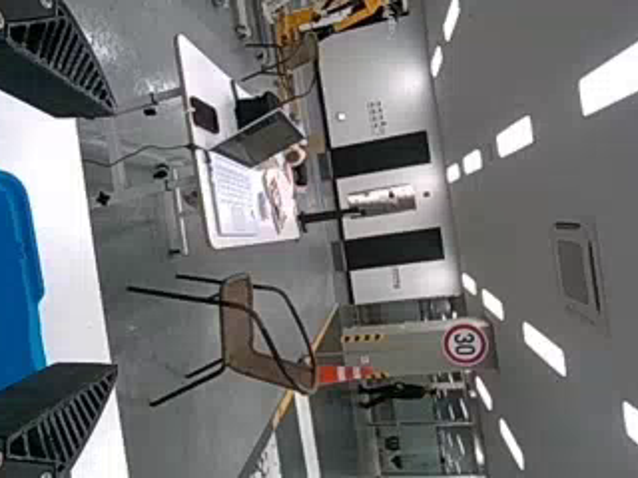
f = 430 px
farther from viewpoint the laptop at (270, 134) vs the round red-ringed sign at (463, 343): The round red-ringed sign
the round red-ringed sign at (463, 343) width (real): 0.4 m
